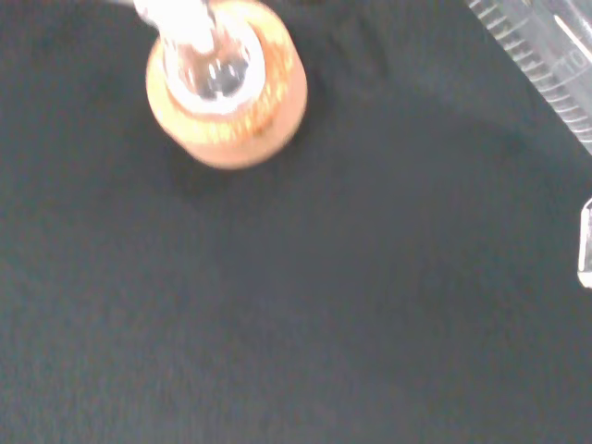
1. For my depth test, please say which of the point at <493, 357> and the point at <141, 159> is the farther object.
the point at <141, 159>
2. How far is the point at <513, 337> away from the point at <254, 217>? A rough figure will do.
about 152 millimeters
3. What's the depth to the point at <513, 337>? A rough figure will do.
about 286 millimeters
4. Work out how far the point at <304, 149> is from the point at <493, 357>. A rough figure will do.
about 153 millimeters
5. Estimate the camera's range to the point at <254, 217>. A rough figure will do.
about 327 millimeters
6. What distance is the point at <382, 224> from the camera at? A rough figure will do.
about 312 millimeters
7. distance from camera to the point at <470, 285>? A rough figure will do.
about 295 millimeters
